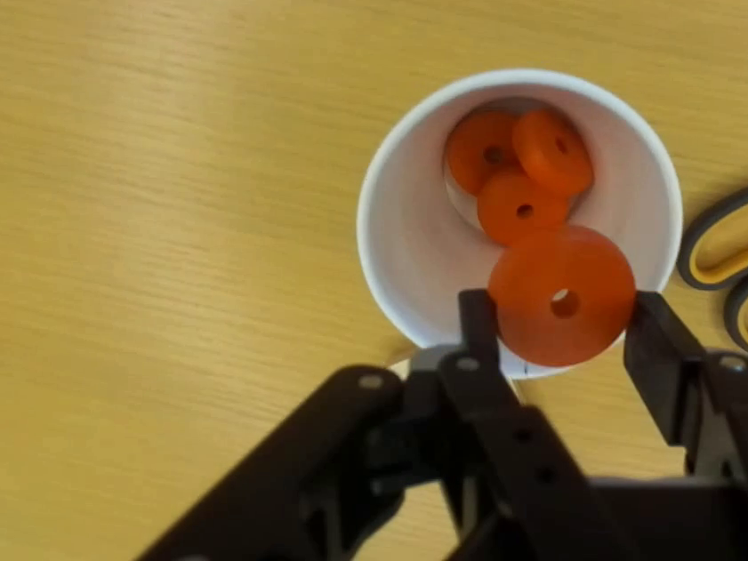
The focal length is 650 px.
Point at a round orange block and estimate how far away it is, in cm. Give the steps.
Pixel: (561, 279)
Edges: (546, 231), (582, 362)
Size in the image = sqrt((582 - 546)^2 + (362 - 231)^2) = 136 px
Physical size ≈ 3.6 cm
Depth = focal length * physical size / size in the image = 650 * 3.6 / 136 = 17.2 cm
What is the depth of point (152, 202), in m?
0.306
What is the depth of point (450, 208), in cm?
27.6
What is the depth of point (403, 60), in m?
0.274
